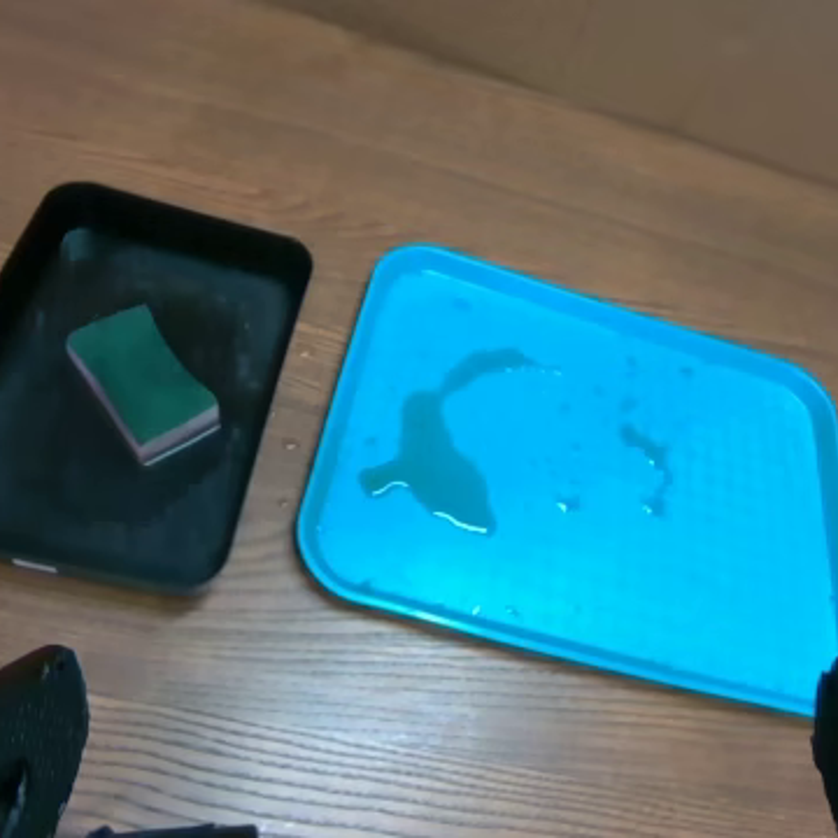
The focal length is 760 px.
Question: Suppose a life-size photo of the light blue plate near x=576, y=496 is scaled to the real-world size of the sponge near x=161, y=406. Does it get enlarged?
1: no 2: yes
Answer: 1: no

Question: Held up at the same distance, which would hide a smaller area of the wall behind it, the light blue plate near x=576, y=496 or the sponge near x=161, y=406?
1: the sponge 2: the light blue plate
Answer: 1: the sponge

